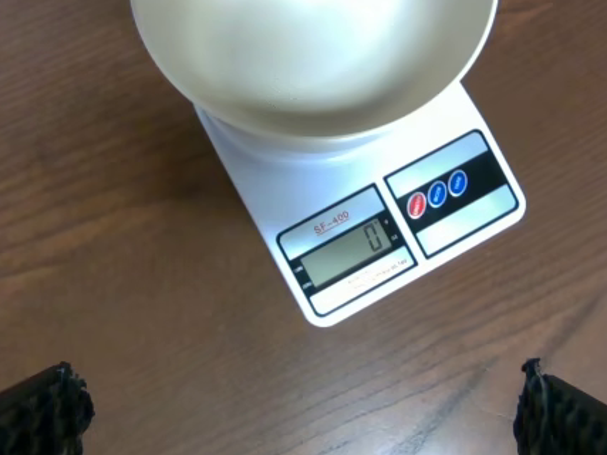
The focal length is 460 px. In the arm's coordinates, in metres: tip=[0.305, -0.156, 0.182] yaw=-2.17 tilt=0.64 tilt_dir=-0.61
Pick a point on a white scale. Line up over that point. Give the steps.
White scale: at (370, 212)
Where the gripper would land: (301, 349)
Offset right in the picture ~ 0.040 m
Offset up in the picture ~ 0.079 m
Picture right, in the arm's axes = (cos(yaw), sin(yaw)) = (cos(-2.17), sin(-2.17)) = (-0.564, -0.826)
Picture up, in the arm's axes = (-sin(yaw), cos(yaw)) = (0.826, -0.564)
Move = offset right * picture right + offset up * picture up = 0.040 * (-0.564, -0.826) + 0.079 * (0.826, -0.564) = (0.043, -0.078) m
New position = tip + move = (0.305, -0.156) + (0.043, -0.078) = (0.348, -0.234) m
Distance to move = sqrt(0.043**2 + (-0.078)**2) = 0.089 m
Lined up to begin with (within 0.02 m)? 0.089 >= 0.02, so no
